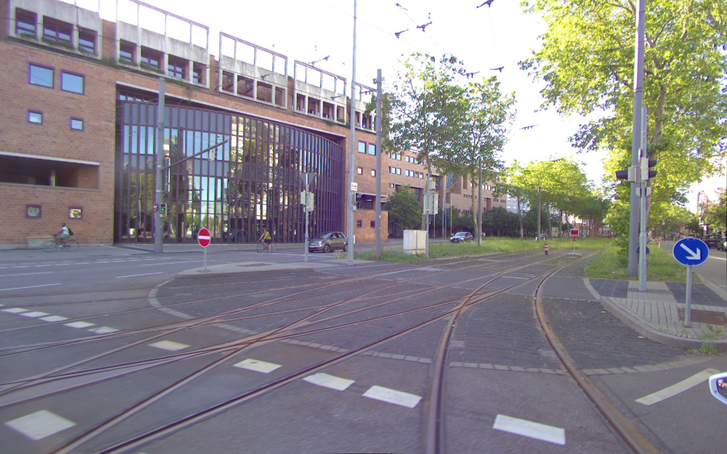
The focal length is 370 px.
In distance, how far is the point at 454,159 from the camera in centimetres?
3093

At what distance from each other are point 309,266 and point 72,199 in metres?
26.1

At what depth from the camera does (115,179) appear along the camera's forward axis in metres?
30.9

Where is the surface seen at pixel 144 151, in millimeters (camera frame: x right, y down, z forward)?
(-18772, -6357, 31608)

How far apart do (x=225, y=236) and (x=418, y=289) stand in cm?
2917

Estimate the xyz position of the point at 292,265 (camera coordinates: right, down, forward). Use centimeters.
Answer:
(-264, 122, 1326)

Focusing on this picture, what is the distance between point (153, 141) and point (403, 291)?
24.2m

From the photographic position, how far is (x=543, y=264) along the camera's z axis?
48.0 ft

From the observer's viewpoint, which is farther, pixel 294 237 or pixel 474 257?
pixel 294 237

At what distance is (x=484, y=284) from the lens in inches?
366

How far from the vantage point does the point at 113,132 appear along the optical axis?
102 ft

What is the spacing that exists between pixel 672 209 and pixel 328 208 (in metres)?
57.9

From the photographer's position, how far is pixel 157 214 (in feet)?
83.7

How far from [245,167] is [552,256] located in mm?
27165

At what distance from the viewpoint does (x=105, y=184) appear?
30.1 m

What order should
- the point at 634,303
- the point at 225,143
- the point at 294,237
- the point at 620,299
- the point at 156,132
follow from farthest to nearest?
the point at 294,237 → the point at 225,143 → the point at 156,132 → the point at 620,299 → the point at 634,303

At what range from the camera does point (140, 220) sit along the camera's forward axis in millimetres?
31256

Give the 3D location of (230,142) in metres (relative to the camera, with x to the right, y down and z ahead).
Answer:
(-12.40, -7.68, 34.15)

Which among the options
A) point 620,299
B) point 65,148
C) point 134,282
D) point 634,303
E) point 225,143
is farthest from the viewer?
point 225,143

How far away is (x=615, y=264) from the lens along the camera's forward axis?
12786 millimetres

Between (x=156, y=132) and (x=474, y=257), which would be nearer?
(x=474, y=257)

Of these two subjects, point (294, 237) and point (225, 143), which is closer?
point (225, 143)

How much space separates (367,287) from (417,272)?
134 inches
